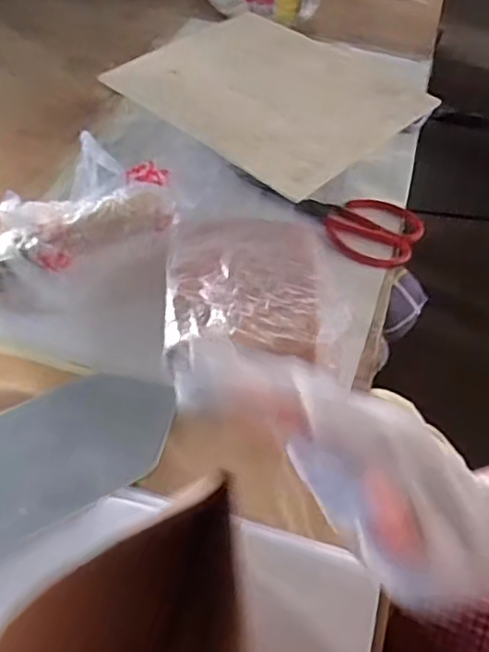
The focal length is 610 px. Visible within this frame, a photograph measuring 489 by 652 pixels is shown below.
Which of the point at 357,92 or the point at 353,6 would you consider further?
the point at 353,6

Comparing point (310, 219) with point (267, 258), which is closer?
point (267, 258)

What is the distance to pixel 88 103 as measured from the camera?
0.747 m

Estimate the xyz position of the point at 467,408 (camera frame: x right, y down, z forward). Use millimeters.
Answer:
(634, 233, 1738)

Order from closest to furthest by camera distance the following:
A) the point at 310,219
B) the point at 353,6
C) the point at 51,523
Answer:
the point at 51,523, the point at 310,219, the point at 353,6

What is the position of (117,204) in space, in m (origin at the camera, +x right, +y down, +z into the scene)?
(-0.109, -0.105, 0.526)

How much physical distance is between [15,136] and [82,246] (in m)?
0.270

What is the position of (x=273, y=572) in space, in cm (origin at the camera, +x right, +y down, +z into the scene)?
(1.8, 15.2, 38.3)

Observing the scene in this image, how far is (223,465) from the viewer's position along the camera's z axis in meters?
0.428

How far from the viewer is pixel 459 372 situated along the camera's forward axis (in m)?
1.695

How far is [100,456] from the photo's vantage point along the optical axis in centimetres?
42.5

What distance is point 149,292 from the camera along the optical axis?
530 mm

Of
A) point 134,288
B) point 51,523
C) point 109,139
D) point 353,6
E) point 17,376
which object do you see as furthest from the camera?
point 353,6

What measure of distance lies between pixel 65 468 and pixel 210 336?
0.437 ft

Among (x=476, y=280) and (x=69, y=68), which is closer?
(x=69, y=68)

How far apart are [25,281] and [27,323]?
36mm

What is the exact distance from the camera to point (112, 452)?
16.80 inches

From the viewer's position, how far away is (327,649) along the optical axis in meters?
0.350

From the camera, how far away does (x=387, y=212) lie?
2.090 feet

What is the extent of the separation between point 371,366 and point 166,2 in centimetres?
75.2

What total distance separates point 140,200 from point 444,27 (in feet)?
7.673

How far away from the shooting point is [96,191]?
57.0 cm

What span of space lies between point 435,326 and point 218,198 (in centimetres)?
119.3
